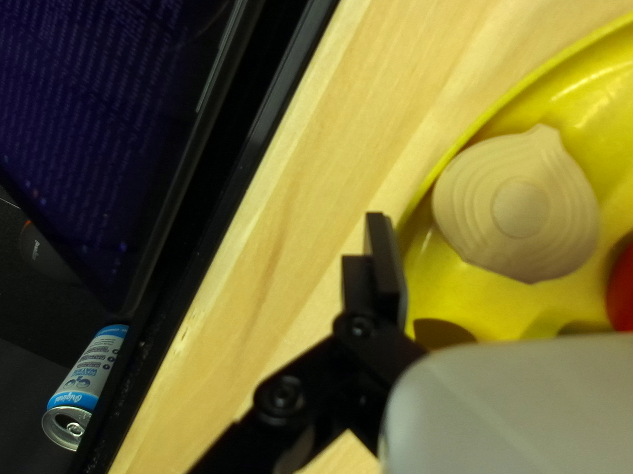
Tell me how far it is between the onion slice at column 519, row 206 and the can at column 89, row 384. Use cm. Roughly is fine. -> 42 cm
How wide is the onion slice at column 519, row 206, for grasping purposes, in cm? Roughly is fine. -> 5 cm
